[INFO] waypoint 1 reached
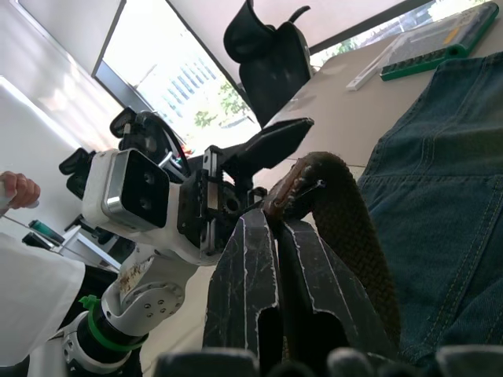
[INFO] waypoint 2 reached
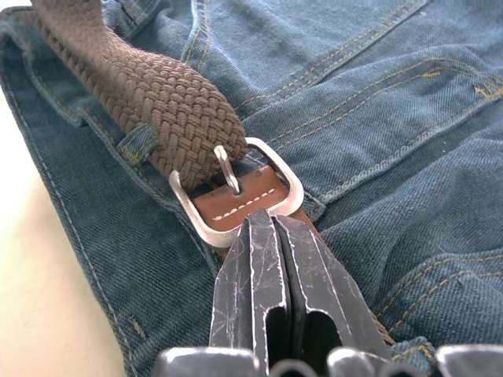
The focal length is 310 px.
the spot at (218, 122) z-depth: 4.5 inches
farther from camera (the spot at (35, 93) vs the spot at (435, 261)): the spot at (35, 93)
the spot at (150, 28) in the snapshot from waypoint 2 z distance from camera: 7.2 inches
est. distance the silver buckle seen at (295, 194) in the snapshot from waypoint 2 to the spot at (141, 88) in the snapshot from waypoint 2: 2.8 inches
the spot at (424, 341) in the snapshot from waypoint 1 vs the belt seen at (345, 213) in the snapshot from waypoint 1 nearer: the belt seen at (345, 213) in the snapshot from waypoint 1
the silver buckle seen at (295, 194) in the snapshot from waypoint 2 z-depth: 4.2 inches
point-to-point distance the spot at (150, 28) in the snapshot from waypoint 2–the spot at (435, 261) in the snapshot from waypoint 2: 7.5 inches
